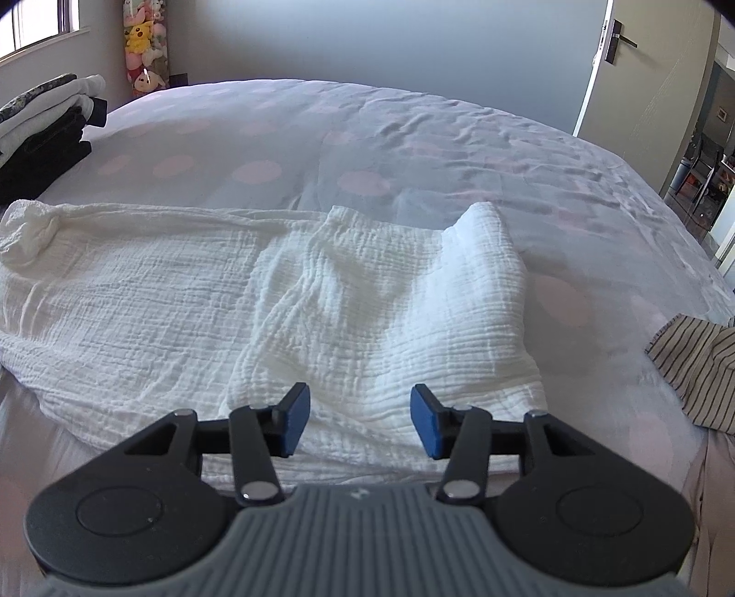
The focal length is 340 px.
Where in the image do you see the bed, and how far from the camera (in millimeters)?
(414, 138), 555 millimeters

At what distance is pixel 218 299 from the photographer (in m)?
0.266

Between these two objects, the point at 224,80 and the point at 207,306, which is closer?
the point at 207,306

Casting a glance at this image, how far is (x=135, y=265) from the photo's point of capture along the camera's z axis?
0.893ft

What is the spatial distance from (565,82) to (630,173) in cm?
91.2

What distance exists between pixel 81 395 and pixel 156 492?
8.35 inches

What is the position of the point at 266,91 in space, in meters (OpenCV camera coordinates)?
(-0.261, -0.576, 0.745)

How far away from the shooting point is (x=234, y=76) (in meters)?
1.487

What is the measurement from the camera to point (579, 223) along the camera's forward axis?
416mm

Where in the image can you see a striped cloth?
[698, 368]

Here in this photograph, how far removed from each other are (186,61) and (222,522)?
2263 millimetres

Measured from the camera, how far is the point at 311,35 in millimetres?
1293

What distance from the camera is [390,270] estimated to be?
30.6 cm

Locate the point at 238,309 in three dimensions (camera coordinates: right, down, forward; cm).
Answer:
(-10.2, 0.0, 26.3)

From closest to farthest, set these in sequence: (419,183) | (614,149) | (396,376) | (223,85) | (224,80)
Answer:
(396,376), (419,183), (223,85), (614,149), (224,80)

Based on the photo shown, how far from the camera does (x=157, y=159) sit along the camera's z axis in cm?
44.3

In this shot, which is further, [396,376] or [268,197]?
[268,197]

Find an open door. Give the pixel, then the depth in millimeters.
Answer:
(597, 69), 1042 millimeters

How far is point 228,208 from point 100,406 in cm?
26.0

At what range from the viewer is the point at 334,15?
120.5 centimetres
